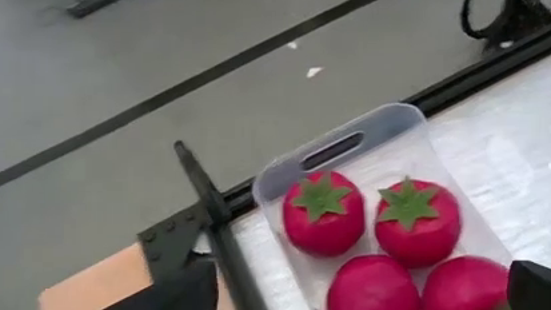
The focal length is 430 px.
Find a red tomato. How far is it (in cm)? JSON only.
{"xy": [371, 297], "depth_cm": 28.6}
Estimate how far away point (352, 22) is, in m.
1.662
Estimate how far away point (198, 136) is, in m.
1.539
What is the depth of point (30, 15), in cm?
206.4
